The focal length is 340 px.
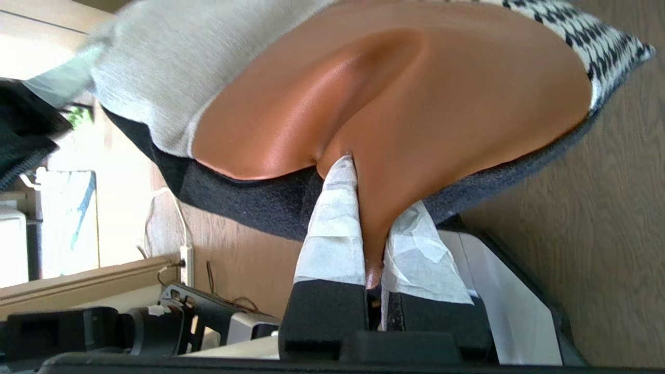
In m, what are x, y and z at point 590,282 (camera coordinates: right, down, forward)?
(0.487, 0.178, 0.625)

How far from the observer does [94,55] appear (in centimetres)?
20.1

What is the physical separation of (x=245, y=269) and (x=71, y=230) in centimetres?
169.4

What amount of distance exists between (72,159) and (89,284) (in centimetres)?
137.3

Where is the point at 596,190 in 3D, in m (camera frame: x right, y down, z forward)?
(0.489, 0.003, 0.614)

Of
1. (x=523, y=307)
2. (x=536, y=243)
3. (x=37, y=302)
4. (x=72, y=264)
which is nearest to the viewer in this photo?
(x=523, y=307)

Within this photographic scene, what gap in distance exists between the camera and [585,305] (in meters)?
0.63

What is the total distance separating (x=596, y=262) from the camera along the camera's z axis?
2.030 feet

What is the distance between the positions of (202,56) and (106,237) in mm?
2131

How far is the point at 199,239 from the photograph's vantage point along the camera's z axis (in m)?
1.36

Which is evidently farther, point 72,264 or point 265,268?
point 72,264

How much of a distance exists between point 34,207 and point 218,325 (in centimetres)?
285.3

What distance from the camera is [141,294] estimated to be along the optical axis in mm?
1299

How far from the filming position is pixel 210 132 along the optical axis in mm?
177

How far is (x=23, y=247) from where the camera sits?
247.5cm

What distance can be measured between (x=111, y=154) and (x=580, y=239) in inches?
81.91

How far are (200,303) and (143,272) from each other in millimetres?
776

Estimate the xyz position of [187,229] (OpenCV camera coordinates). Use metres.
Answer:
(-0.619, 0.172, 1.414)

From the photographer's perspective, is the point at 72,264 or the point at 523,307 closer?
the point at 523,307

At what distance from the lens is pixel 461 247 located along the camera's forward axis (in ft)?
1.69

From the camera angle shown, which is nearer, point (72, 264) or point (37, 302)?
point (37, 302)

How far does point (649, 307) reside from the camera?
0.58m

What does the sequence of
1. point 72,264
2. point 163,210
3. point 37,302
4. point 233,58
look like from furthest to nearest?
point 72,264
point 163,210
point 37,302
point 233,58
